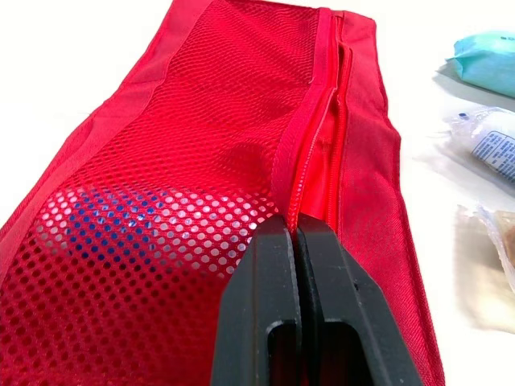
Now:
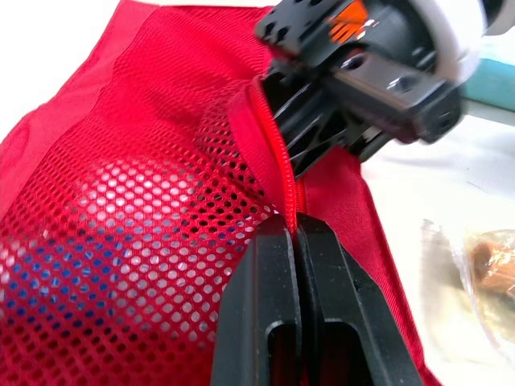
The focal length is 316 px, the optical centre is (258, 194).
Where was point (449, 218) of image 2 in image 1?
[482, 204]
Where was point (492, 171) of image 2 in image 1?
out of view
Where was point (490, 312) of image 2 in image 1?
out of view
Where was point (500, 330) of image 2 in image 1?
out of view
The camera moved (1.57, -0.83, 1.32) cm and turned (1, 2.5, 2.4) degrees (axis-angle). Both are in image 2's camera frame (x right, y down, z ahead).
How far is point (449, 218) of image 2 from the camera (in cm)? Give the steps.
In image 1: (482, 204)
Lens distortion: small
Corrected for the turn = (482, 204) rotated by (-1, -2.5, -2.4) degrees = (462, 200)
Parallax in y = 200 - 218 = -18 px
Pixels from centre = 200 - 194 = 6 px
Depth = (focal length · move down - pixels from centre · move ahead) / parallax = (316 · (-0.83) - 6 · 1.32) / (-18) = (-262.28 - 7.92) / (-18) = -270.2 / (-18) = 15.0 cm
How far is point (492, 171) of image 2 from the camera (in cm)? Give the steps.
In image 1: out of view, so can't triangulate
Estimated depth ≈ 17.6 cm
